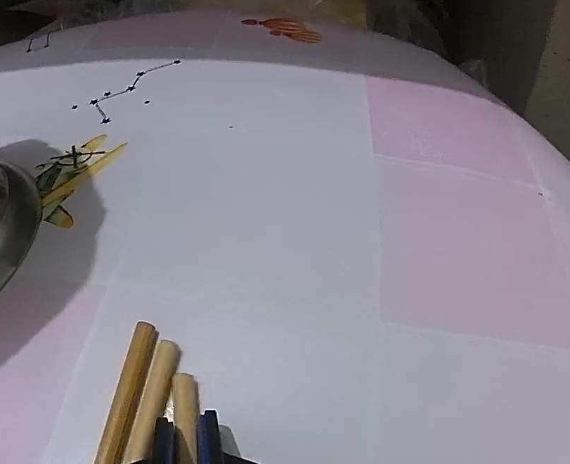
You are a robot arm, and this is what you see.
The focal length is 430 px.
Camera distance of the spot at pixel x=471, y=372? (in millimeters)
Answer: 139
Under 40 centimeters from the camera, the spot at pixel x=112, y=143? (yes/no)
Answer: yes
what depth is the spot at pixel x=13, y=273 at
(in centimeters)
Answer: 15.5
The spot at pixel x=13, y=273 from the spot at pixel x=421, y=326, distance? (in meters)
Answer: 0.164
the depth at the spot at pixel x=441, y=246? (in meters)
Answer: 0.177
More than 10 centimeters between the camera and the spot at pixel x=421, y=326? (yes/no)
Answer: yes
